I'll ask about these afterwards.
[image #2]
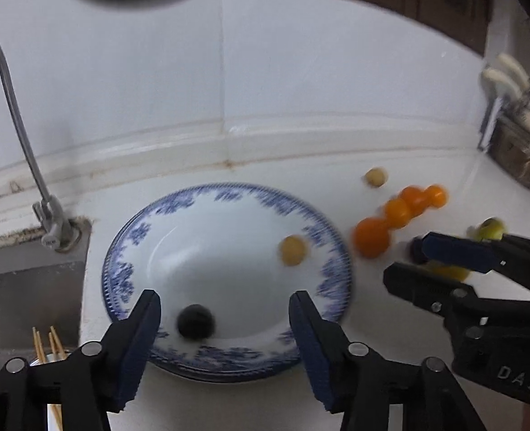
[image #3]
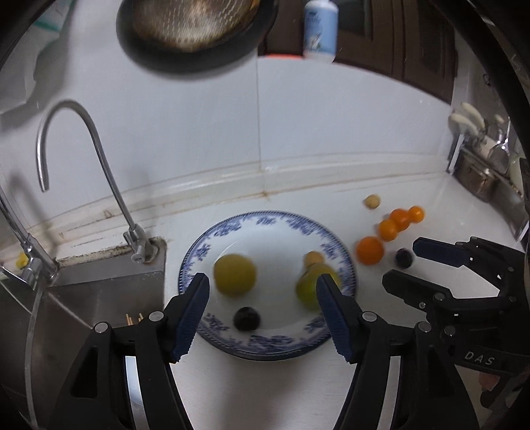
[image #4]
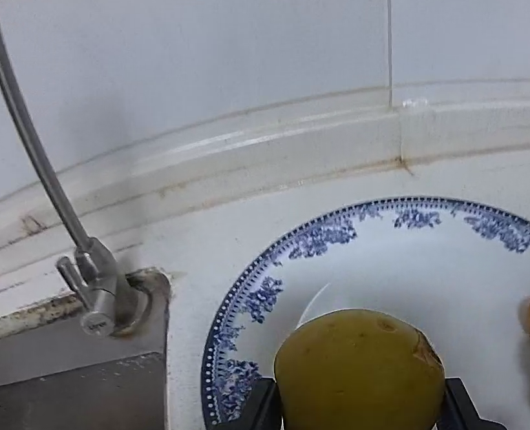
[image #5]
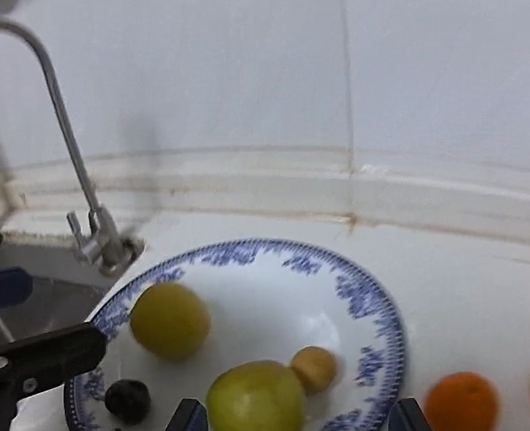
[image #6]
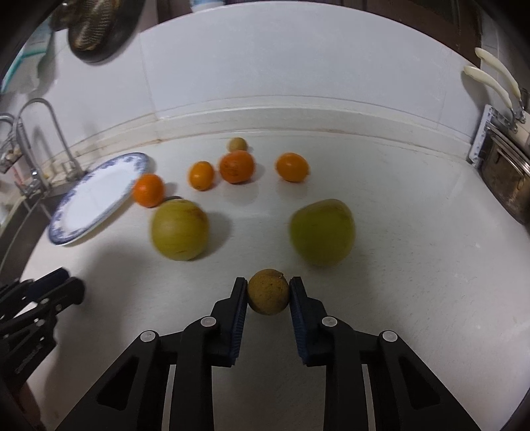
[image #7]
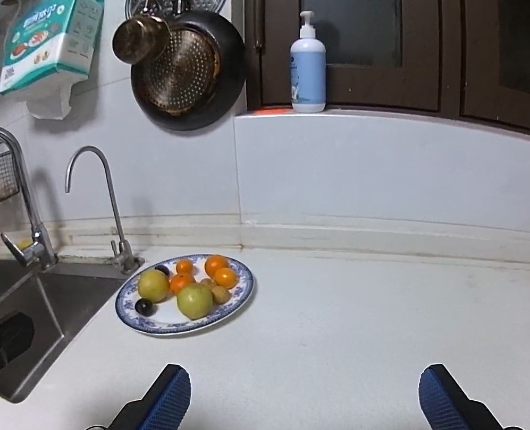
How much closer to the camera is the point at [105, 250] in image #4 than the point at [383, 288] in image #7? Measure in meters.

0.232 m.

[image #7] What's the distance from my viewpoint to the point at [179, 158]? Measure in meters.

0.609 m.

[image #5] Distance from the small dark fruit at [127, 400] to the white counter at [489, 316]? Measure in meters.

0.237 m.

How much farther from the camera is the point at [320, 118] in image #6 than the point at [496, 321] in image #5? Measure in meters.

0.074 m.

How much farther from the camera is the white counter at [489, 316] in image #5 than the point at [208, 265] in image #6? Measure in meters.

0.082 m.

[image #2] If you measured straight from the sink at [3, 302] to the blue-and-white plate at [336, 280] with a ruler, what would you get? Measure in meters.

0.344 m.

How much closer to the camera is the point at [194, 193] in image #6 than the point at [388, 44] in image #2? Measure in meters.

0.127 m.

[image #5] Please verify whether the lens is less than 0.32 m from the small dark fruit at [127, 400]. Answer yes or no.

Yes.

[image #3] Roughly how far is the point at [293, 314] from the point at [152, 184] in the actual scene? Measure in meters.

0.300 m.

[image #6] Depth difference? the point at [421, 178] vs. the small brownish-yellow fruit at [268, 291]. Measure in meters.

0.132 m.

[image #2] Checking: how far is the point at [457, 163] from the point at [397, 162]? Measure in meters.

0.195 m.

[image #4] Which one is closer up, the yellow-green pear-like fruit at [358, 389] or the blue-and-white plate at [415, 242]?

The yellow-green pear-like fruit.

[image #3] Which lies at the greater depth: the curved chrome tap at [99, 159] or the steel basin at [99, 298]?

The steel basin.

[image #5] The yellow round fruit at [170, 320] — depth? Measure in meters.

0.223 m.

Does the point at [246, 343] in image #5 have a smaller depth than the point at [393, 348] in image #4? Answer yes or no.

No.

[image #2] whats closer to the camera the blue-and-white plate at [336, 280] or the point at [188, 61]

The blue-and-white plate at [336, 280].

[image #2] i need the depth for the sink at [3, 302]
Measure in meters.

0.186 m.

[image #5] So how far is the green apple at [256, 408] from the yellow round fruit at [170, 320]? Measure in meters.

0.082 m.

